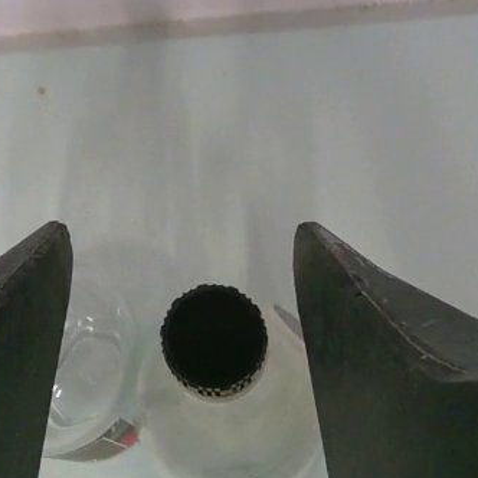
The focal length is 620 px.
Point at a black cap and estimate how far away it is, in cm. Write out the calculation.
Pixel: (213, 330)
Edge pixels: (214, 285), (214, 396)
Span in the image = 396 - 285 = 111 px
Actual span ≈ 2.8 cm
Depth = focal length * actual span / span in the image = 620 * 2.8 / 111 = 15.6 cm
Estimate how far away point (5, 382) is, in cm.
9.8
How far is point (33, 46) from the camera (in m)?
0.550
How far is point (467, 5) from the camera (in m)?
0.531
